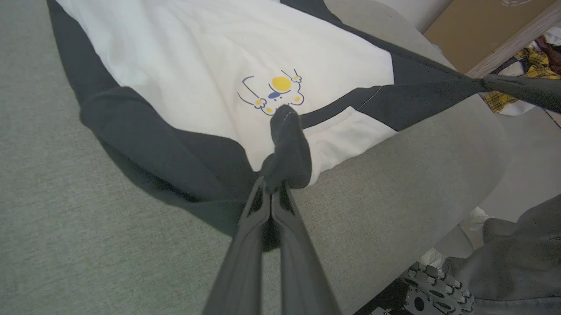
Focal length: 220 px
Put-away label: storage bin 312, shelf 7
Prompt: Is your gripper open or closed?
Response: My gripper is closed, pinching some dark fabric.

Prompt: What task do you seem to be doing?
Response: I seem to be handling a garment on a grey surface, probably to spread it out or fold it.

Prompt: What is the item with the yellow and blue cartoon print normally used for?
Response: It is a piece of clothing, normally worn on the body.

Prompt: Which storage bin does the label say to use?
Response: The label says to use storage bin 312.

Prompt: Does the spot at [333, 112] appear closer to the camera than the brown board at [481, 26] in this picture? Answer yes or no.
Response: Yes.

